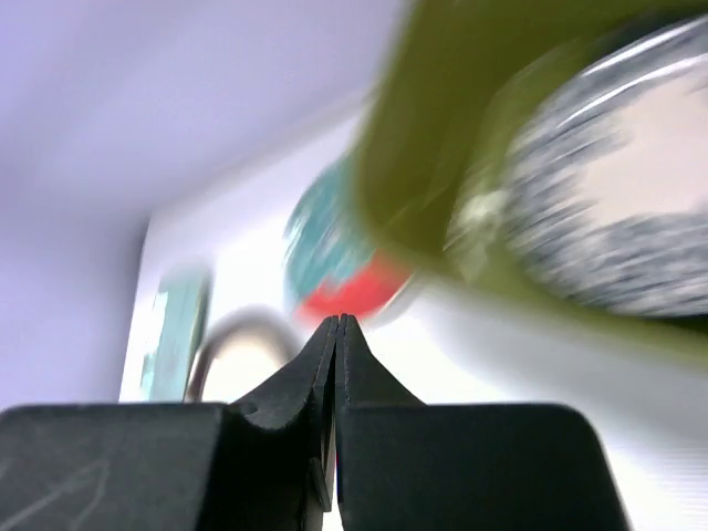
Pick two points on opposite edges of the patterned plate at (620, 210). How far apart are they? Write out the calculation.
Actual span ~ 18.0 cm
Opposite edges: (604, 56), (604, 309)
Span in pixels = 309 - 56 = 253 px
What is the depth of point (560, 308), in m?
0.301
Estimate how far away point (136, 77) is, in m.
0.579
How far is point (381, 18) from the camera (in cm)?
49.4
